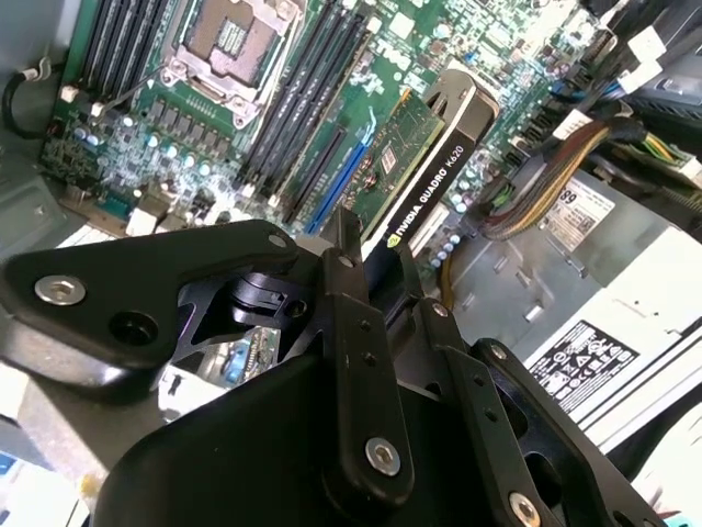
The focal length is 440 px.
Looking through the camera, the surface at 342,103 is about thirty-two centimetres away.
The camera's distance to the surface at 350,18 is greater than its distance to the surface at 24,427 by twenty-three centimetres.
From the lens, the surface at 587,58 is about thirty-one centimetres away.
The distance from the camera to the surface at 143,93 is thirty-one centimetres.
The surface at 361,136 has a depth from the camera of thirty-three centimetres.
